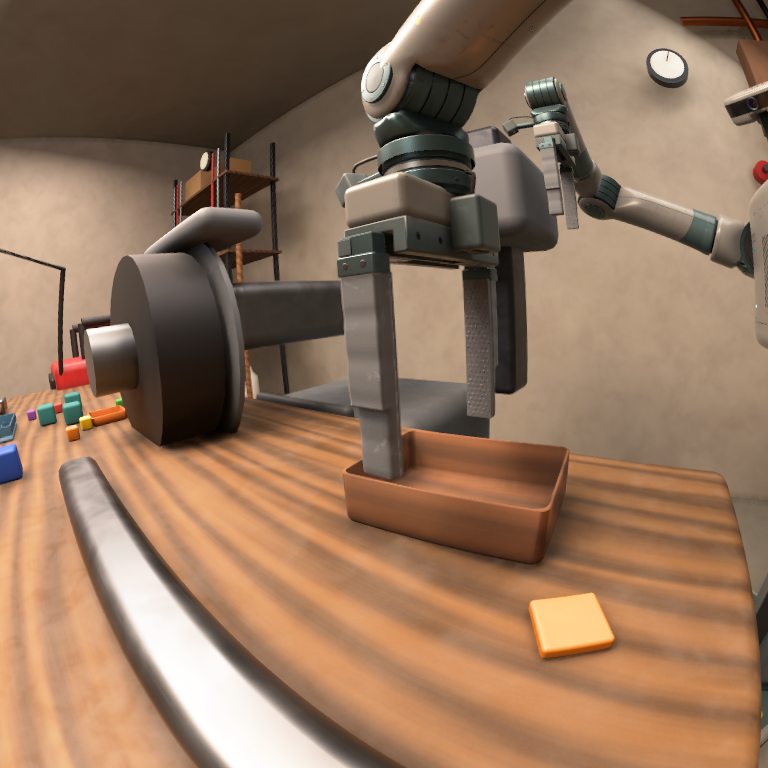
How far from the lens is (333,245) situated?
3007 millimetres

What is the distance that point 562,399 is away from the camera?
2102 millimetres

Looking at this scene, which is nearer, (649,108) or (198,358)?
(198,358)

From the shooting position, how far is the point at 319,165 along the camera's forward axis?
2.94 meters

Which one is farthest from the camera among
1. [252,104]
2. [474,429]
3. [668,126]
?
[252,104]

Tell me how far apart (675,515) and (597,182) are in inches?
30.55

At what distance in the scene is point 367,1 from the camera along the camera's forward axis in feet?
5.22

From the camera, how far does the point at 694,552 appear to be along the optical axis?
214mm

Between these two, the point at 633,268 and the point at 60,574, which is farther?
the point at 633,268

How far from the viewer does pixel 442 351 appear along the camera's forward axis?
2.57 metres

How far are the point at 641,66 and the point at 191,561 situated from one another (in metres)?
2.72

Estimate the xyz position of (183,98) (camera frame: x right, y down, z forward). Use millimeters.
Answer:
(-1750, -2492, 2394)

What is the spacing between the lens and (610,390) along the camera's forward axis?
190.6 centimetres

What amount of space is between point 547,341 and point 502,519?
81.38 inches

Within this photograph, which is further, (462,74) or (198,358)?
(198,358)

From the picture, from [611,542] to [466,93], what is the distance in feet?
1.18

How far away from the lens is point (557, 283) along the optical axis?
1988 millimetres

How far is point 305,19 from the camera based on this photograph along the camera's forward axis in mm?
1720

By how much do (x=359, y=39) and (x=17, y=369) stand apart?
3896mm

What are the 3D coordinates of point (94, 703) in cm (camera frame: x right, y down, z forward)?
(-16.1, 17.8, 11.7)

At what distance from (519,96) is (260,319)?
2.26 m

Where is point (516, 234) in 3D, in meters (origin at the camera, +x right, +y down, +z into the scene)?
(0.279, -0.314, 0.738)

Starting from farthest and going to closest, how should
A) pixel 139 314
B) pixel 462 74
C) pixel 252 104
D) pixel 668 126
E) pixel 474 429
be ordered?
pixel 252 104
pixel 668 126
pixel 474 429
pixel 139 314
pixel 462 74
